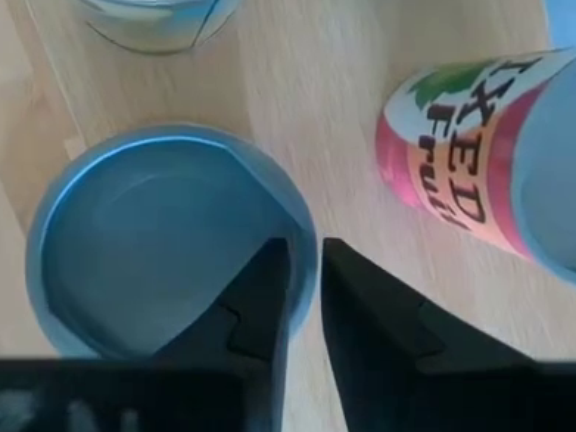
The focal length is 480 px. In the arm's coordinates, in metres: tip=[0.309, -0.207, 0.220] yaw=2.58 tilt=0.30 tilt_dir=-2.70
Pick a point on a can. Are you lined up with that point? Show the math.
Can: at (550, 146)
Going straight down, the gripper lands at: (212, 178)
Error right in the image ≈ 0.070 m
Error up in the image ≈ 0.028 m
Image right, in the arm's axes = (cos(yaw), sin(yaw)) = (cos(2.58), sin(2.58)) = (-0.846, 0.533)
Image up, in the arm's axes = (-sin(yaw), cos(yaw)) = (-0.533, -0.846)
Move = error right · image right + error up · image up = 0.070 · (-0.846, 0.533) + 0.028 · (-0.533, -0.846) = (-0.074, 0.014) m
Goal = tip + move = (0.309, -0.207) + (-0.074, 0.014) = (0.235, -0.193) m
Length of the move = √((-0.074)² + 0.014²) = 0.075 m
Lined up (within 0.02 m)? 0.075 ≥ 0.02, so no
